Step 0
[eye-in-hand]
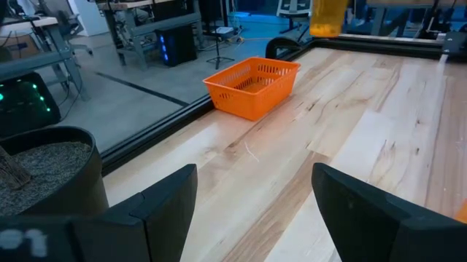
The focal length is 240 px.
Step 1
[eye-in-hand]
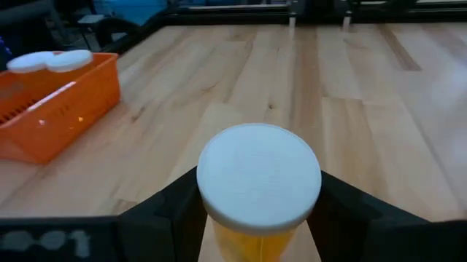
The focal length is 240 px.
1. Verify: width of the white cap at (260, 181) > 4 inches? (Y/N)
N
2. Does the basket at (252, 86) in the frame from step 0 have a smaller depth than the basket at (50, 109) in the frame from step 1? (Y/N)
N
